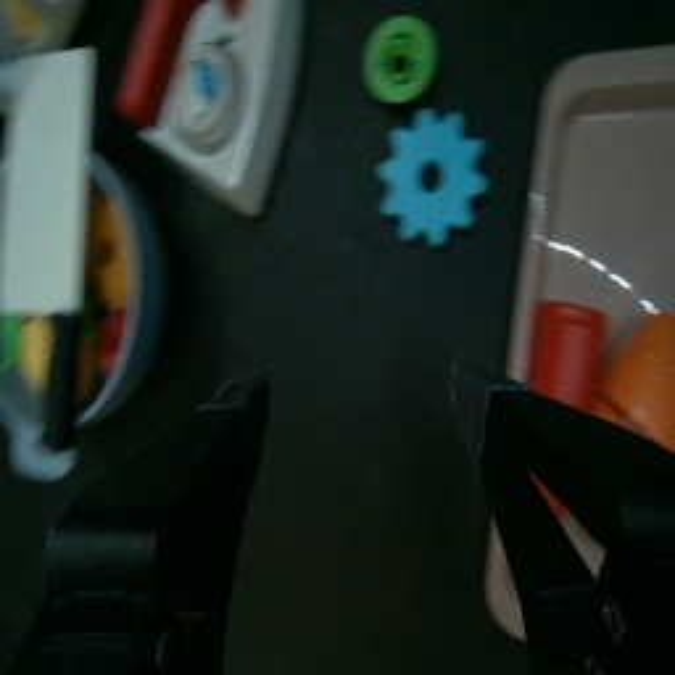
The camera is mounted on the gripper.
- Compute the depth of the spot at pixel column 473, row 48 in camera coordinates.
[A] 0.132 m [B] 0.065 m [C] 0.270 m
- C
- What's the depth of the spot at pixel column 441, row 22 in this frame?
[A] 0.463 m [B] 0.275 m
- B
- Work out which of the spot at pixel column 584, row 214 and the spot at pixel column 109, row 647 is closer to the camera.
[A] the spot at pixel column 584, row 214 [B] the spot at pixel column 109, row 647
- B
